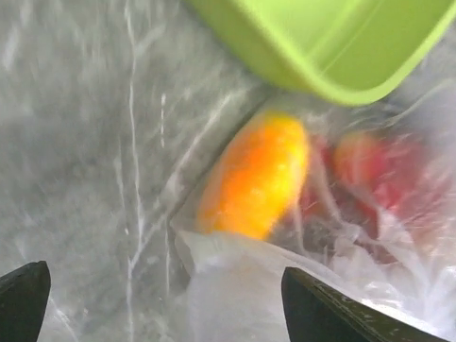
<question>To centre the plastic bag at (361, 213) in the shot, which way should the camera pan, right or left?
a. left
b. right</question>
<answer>b</answer>
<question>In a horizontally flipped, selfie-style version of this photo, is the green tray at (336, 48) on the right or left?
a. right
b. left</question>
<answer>b</answer>
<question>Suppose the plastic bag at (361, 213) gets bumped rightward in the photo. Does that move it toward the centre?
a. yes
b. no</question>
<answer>b</answer>
